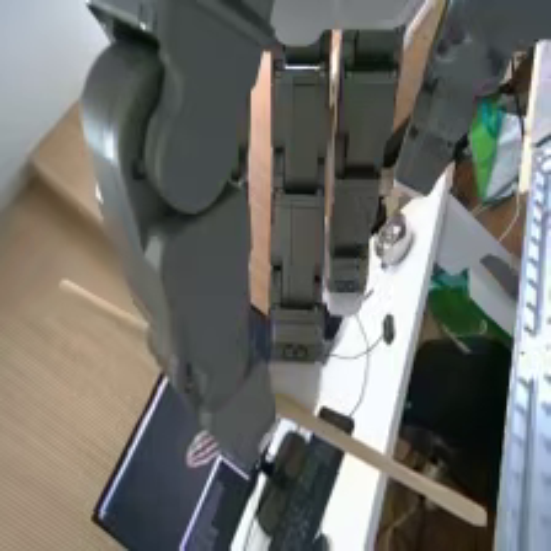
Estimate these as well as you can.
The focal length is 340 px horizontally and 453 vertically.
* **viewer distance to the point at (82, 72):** 2426 mm
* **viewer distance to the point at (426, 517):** 1331 mm
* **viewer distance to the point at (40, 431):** 2183 mm
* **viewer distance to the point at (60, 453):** 2188 mm
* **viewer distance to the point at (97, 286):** 2504 mm
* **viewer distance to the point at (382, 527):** 1527 mm
